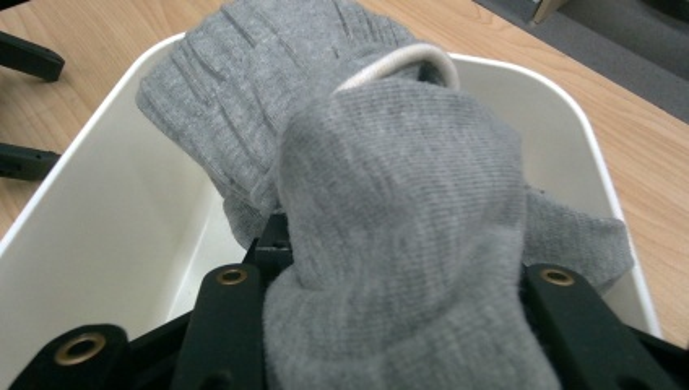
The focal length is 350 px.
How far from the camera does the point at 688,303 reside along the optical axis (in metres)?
0.206

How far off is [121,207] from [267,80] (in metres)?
0.108

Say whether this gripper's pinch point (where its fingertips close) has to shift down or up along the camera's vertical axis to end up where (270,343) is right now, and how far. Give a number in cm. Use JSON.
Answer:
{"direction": "down", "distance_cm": 2.0}

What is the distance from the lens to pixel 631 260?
10.0 centimetres

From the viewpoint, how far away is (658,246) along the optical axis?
0.734ft

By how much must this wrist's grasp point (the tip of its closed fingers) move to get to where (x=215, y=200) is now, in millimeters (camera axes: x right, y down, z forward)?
(-92, -3, 117)

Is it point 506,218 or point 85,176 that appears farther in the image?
point 85,176

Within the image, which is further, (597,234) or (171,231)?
(171,231)

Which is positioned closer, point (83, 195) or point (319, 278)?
point (319, 278)

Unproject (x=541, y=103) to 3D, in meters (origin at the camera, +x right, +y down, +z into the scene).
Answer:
(0.092, -0.042, 0.162)

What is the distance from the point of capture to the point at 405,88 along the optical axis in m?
0.073

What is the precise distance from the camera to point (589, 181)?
5.46 inches

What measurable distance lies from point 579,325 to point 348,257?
1.66 inches

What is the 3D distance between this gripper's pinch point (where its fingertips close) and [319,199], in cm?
4.3

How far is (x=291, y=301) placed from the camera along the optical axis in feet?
0.227

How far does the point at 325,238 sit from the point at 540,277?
0.151ft

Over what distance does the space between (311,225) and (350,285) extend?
0.050 feet

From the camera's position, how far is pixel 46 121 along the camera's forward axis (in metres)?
0.259

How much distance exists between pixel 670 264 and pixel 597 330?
0.740ft

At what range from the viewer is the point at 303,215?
0.075 metres

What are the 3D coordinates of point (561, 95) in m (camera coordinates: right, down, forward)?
(0.096, -0.044, 0.154)

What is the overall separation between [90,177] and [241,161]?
84mm

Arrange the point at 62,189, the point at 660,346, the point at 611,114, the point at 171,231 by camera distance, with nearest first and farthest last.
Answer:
the point at 660,346, the point at 62,189, the point at 171,231, the point at 611,114

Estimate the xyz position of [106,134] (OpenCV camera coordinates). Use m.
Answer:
(-0.099, -0.025, 0.146)

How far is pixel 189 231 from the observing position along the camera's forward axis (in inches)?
8.62

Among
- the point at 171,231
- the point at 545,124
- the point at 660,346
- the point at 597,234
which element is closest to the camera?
the point at 660,346

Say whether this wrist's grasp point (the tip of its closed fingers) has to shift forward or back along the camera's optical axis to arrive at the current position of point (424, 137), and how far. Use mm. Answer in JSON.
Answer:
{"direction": "back", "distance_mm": 42}
